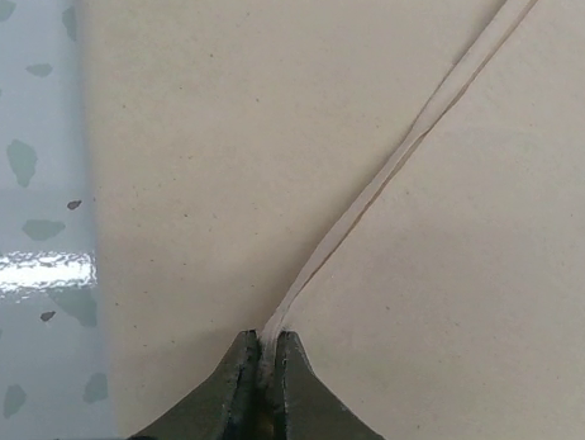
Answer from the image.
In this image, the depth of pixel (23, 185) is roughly 182 mm.
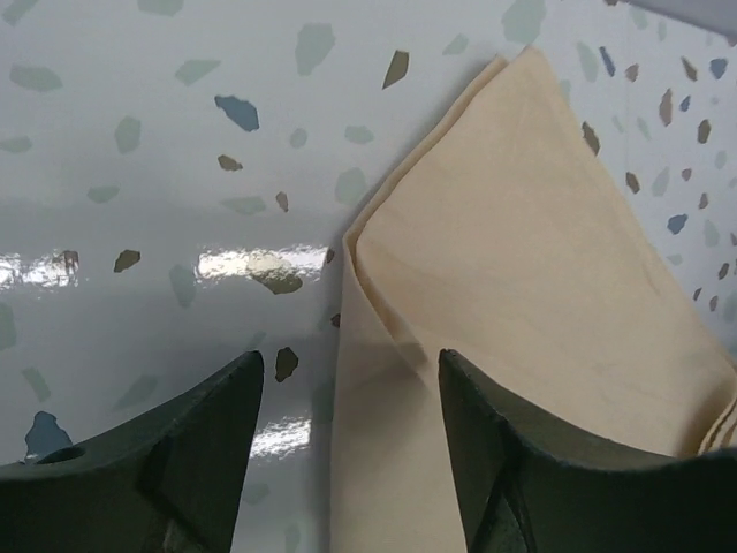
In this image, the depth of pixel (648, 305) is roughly 256 mm.
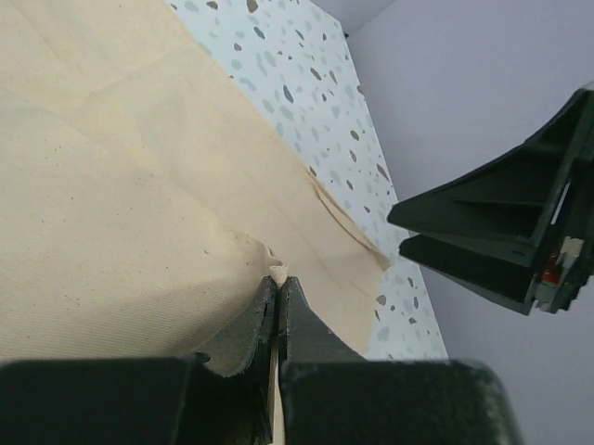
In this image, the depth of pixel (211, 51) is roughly 322 mm.
